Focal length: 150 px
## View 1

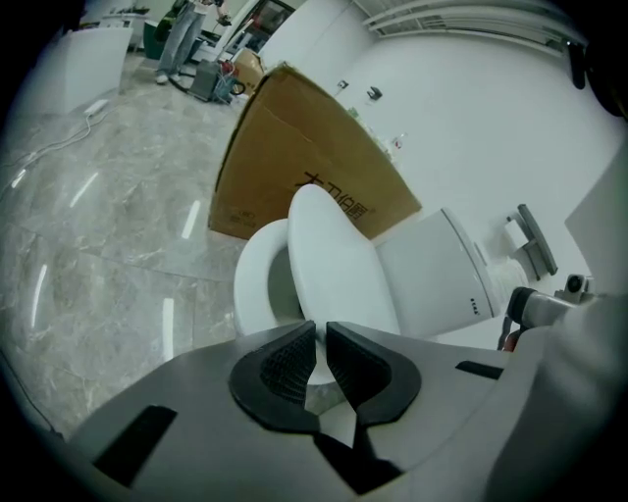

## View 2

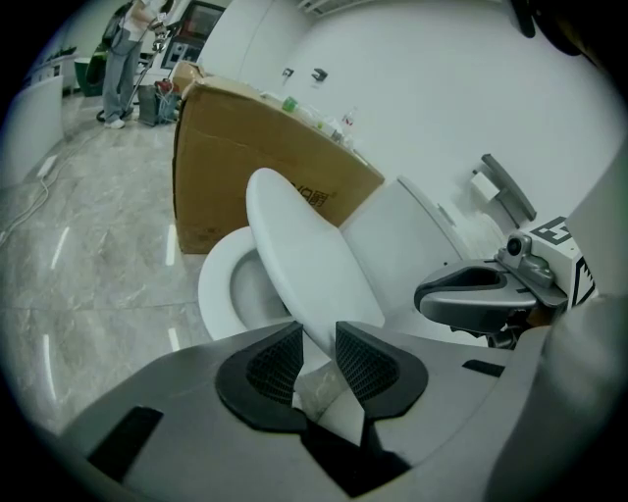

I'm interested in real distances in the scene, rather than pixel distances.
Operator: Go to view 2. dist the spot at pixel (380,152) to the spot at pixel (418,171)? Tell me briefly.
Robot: About 24.6 centimetres, straight-line.
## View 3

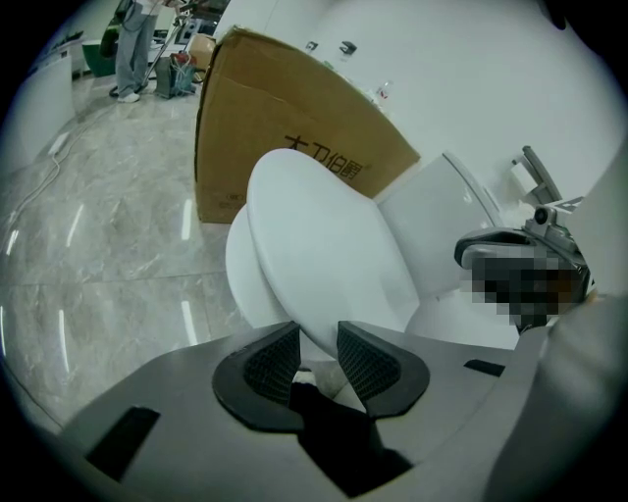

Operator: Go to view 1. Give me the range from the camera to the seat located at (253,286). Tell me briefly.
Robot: Its depth is about 19.5 centimetres.
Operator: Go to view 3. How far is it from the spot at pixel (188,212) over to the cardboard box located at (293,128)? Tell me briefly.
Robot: My estimate is 53.6 centimetres.
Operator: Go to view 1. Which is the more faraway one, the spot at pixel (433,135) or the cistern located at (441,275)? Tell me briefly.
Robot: The spot at pixel (433,135), it's more distant.
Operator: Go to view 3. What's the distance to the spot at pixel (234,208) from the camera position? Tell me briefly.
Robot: The camera is 52.1 centimetres from the spot at pixel (234,208).
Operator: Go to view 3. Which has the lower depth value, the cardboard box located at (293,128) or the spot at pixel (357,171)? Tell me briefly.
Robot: It's the cardboard box located at (293,128).
